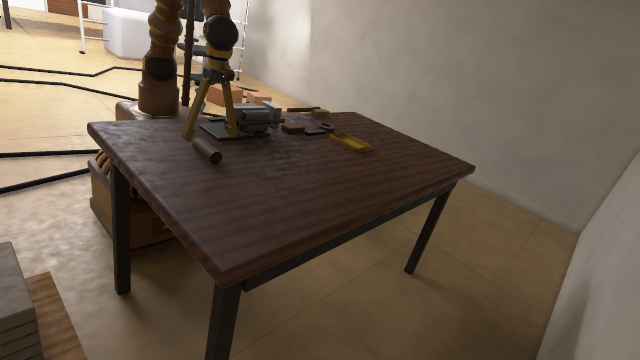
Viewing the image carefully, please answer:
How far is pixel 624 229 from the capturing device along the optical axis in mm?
1641

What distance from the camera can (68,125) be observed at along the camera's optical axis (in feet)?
9.38

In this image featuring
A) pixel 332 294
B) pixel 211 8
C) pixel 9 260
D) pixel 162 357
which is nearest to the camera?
pixel 211 8

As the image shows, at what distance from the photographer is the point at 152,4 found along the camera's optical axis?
5.80 metres

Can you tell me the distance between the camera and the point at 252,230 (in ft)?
2.77

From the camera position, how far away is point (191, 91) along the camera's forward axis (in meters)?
4.64

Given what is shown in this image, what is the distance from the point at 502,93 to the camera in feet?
11.93

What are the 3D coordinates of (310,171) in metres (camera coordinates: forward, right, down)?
(1.247, -0.036, -0.032)

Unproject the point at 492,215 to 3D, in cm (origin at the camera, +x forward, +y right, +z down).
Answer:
(330.0, 171.5, 35.3)

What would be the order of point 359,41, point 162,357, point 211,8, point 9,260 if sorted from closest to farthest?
point 211,8 < point 9,260 < point 162,357 < point 359,41

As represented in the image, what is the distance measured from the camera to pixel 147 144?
112.7cm

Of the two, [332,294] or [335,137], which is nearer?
[335,137]

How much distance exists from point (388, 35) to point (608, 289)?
12.864 feet

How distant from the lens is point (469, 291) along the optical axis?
2.14 m

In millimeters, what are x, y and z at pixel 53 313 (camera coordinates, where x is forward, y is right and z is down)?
(1224, -983, 492)

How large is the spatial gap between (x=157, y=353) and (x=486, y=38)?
4.07 meters

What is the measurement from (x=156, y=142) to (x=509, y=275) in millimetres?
2460

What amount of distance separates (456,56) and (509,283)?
2.69 m

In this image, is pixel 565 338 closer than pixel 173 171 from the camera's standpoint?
No

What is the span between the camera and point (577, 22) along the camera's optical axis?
3.12m

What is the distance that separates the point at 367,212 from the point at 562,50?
3.37 meters

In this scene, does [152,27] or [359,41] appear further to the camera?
[359,41]

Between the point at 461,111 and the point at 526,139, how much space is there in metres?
0.76
